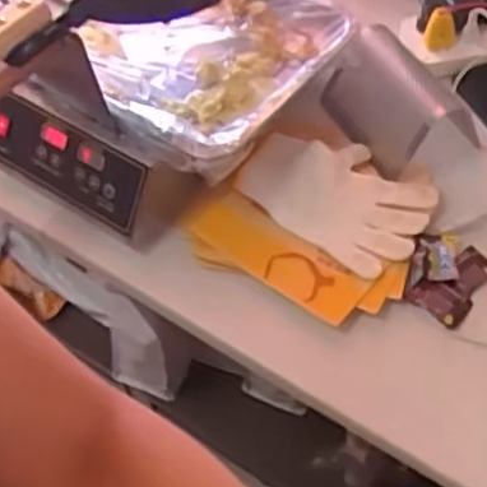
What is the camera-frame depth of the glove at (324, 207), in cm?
81.8
